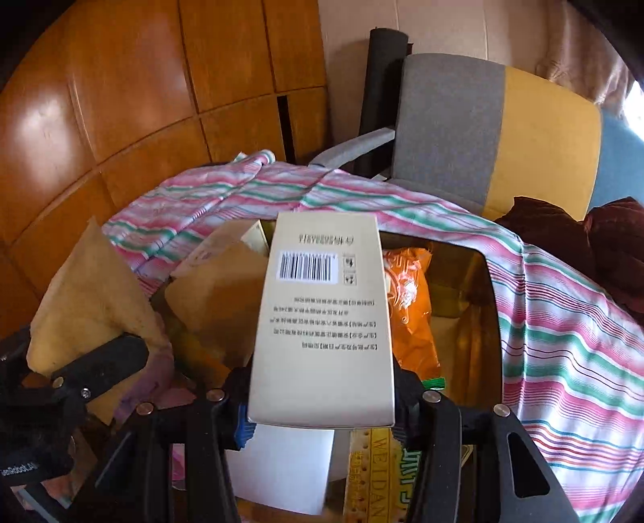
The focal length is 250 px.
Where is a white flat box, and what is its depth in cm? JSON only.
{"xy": [282, 466], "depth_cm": 9.9}
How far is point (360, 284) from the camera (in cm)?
9.7
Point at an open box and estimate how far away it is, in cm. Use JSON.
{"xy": [490, 305], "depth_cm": 15.2}
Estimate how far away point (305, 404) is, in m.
0.074
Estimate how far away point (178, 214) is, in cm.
39.3
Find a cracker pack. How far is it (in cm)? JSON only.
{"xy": [374, 475], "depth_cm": 8.6}
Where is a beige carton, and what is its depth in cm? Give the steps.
Position in the image: (323, 322)
Edge pixels: (258, 320), (389, 320)
Size in pixels = 389 − 258 = 131 px
Physical size ≈ 4.9 cm
Distance = focal length × physical size / size in pixels = 250 × 4.9 / 131 = 9.4 cm
